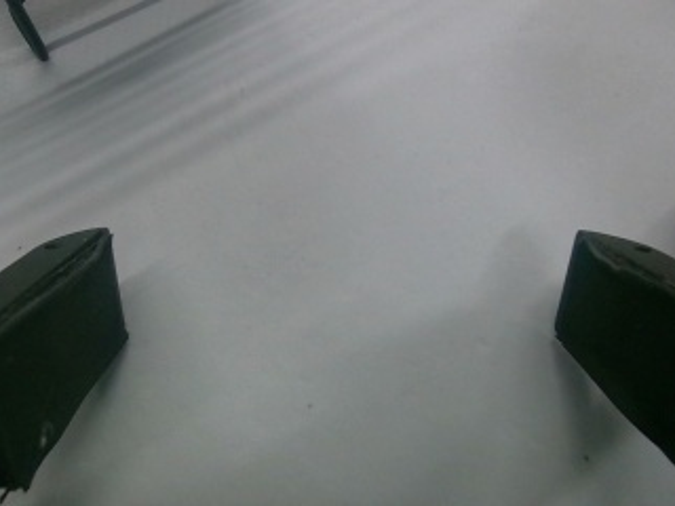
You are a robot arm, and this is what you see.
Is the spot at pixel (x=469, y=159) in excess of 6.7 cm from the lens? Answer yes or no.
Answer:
Yes.
